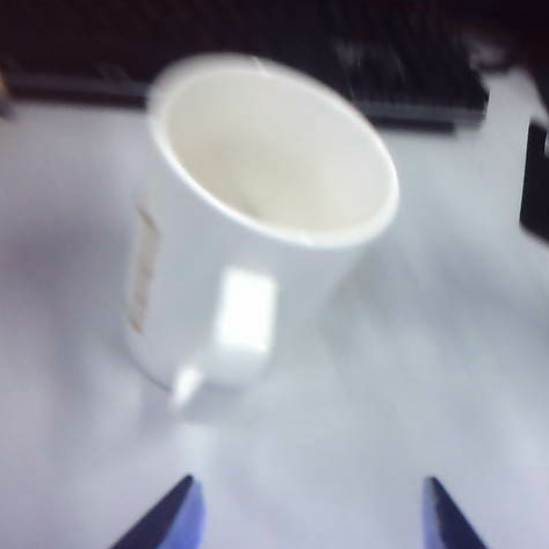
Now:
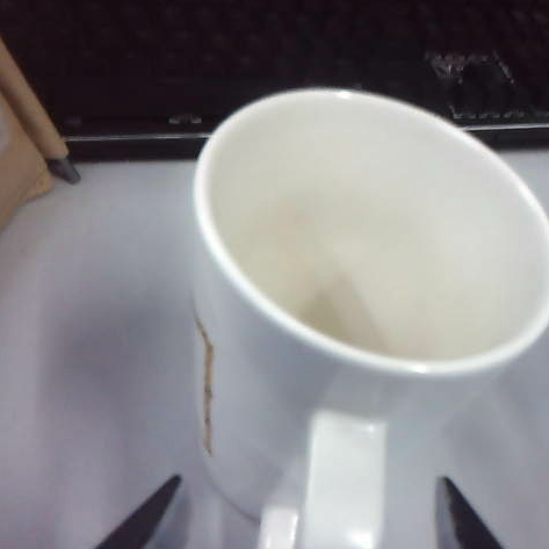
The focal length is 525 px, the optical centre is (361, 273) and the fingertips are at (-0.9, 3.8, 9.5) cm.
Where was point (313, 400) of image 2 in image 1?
[227, 261]
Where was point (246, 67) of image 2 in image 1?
[171, 34]
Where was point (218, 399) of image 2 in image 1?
[154, 277]
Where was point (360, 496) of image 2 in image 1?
[256, 323]
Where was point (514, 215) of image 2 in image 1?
[372, 159]
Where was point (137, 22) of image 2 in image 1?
out of view
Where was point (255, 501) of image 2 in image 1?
[173, 369]
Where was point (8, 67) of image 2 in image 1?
out of view
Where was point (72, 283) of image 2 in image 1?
[13, 206]
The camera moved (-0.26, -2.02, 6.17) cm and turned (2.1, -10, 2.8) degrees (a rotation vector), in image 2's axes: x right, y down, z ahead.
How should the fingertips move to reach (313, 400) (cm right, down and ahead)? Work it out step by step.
In image 1: (227, 261)
Lens distortion: small
Without the rotation = (227, 261) rotated by (-2.1, 10, -2.8) degrees = (321, 285)
Parallax in y = 285 - 400 = -115 px
Pixels from centre = 285 - 273 = 12 px
Depth = (focal length × move down - pixels from centre × move ahead) / parallax = (525 × (-2.02) - 12 × 6.17) / (-115) = (-1060.5 - 74.04) / (-115) = -1134.54 / (-115) = 9.9 cm
Right of the camera = (x - centre x) × depth / focal length = (313 - 361) × 9.9 / 525 = -0.9 cm
Down from the camera = (y - centre y) × depth / focal length = (400 - 273) × 9.9 / 525 = 2.4 cm
From the fingertips = (right, down, depth) - fingertips = (-0.9, 2.4, 9.9) - (-0.9, 3.8, 9.5) = (0.0, -1.4, 0.4) cm
Would the fingertips close on that exact spot? maybe
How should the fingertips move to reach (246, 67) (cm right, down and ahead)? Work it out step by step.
In image 1: (171, 34)
Lens distortion: small, but the parallax is too slight for a reliable depth
Depth by eye ≈ 28.0 cm
Right of the camera = (x - centre x) × depth / focal length = (246 - 361) × 28.0 / 525 = -6.1 cm
Down from the camera = (y - centre y) × depth / focal length = (67 - 273) × 28.0 / 525 = -11.0 cm
From the fingertips = (right, down, depth) - fingertips = (-6.1, -11.0, 28.0) - (-0.9, 3.8, 9.5) = (-5.2, -14.8, 18.5) cm
Would the fingertips close on that exact spot? no
